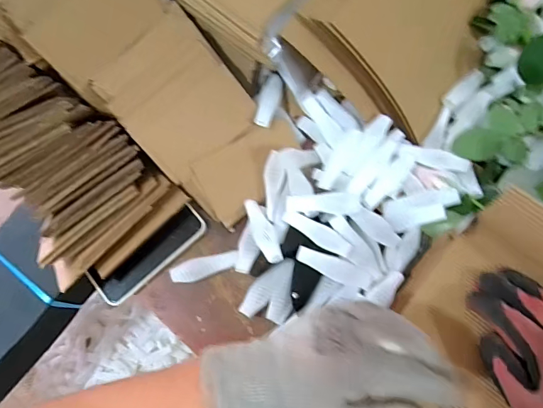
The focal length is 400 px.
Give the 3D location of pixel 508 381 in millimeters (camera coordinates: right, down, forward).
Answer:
(182, 135, 308)

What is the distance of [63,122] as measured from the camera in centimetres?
49.4

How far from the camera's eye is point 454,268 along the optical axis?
1.232 feet

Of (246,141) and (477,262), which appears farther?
(246,141)

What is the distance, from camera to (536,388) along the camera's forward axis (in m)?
0.30

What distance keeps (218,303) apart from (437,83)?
0.41 metres

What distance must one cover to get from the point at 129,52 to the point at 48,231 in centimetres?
23.8

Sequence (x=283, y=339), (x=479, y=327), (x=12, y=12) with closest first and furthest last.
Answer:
(x=283, y=339)
(x=479, y=327)
(x=12, y=12)

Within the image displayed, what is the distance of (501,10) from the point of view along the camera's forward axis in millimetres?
514

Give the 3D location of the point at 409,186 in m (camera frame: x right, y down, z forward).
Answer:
(0.173, -0.022, 0.506)

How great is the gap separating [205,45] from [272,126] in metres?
0.13

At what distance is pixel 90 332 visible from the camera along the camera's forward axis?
1.20m

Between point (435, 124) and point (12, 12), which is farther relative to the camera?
point (435, 124)

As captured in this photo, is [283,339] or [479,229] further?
[479,229]

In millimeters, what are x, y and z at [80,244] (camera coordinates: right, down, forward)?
(-226, 48, 477)

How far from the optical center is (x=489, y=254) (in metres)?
0.37

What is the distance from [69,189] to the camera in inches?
18.86

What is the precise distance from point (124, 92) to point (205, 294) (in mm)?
267

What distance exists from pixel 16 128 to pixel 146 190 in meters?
0.18

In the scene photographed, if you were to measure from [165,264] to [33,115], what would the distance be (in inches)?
9.61

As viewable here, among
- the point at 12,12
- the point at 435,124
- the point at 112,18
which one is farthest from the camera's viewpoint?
the point at 435,124

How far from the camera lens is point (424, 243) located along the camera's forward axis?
1.591 feet

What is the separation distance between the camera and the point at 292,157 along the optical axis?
20.01 inches
